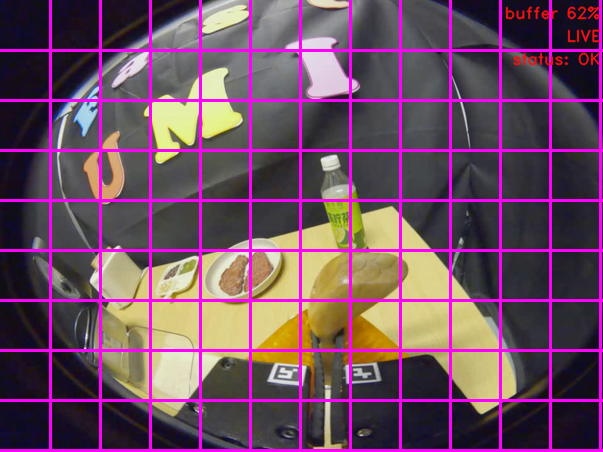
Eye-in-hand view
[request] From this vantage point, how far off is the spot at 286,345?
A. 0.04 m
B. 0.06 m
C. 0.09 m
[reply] C. 0.09 m
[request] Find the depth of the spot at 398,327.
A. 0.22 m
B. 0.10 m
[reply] A. 0.22 m
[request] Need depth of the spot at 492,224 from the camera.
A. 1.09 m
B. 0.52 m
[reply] B. 0.52 m
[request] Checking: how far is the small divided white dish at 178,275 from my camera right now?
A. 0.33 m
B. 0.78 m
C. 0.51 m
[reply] C. 0.51 m
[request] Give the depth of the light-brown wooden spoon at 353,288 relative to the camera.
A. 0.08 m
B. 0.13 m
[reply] A. 0.08 m
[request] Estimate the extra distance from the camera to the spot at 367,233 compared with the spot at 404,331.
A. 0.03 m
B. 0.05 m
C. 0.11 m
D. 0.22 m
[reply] D. 0.22 m
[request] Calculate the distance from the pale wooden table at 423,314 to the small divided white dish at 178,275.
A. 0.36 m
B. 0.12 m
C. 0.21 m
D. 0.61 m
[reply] D. 0.61 m
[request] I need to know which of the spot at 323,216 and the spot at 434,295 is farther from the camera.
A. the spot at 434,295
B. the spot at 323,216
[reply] B. the spot at 323,216
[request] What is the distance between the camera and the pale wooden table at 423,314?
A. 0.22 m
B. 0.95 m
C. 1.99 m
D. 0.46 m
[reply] A. 0.22 m
